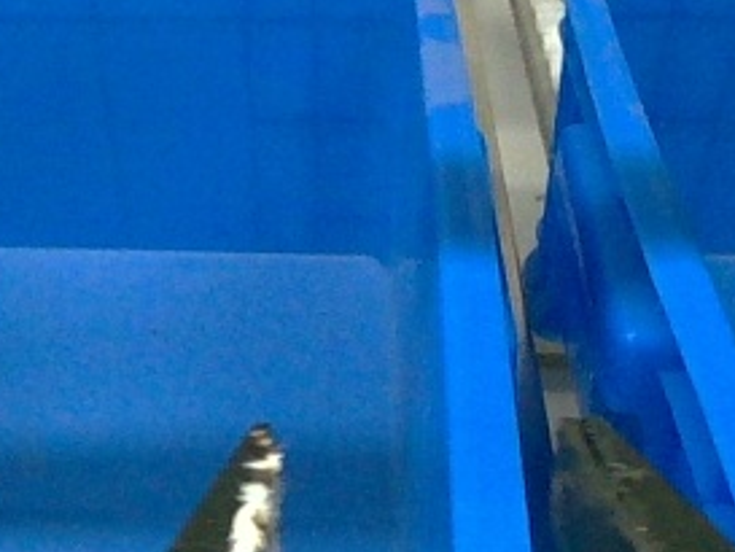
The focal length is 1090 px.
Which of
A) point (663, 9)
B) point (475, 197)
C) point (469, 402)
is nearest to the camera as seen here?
point (469, 402)

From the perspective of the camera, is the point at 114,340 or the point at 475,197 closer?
the point at 475,197

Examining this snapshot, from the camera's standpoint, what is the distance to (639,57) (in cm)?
46.3

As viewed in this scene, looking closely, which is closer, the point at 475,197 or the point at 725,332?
the point at 725,332

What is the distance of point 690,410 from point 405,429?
0.203m

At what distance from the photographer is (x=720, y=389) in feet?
0.832

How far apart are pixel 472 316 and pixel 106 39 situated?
0.820 feet

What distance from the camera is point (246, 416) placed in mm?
459

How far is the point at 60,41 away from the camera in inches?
17.84

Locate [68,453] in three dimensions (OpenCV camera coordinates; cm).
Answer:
(-12.2, 7.3, 44.5)

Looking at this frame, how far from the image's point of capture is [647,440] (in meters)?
0.299

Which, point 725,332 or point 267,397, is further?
point 267,397

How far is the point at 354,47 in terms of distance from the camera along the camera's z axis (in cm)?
45.4

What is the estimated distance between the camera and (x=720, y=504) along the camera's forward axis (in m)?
0.236

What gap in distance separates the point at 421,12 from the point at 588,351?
136 mm

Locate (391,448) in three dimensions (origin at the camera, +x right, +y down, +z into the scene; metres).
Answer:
(0.009, 0.070, 0.449)

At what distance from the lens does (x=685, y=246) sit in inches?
11.64

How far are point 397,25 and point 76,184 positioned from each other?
16.9 centimetres

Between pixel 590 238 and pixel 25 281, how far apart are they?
290mm

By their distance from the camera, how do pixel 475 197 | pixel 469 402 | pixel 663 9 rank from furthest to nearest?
pixel 663 9, pixel 475 197, pixel 469 402

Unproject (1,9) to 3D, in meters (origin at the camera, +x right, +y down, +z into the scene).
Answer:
(-0.153, -0.111, 0.444)

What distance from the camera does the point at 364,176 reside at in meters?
0.497

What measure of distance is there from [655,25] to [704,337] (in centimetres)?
22.5
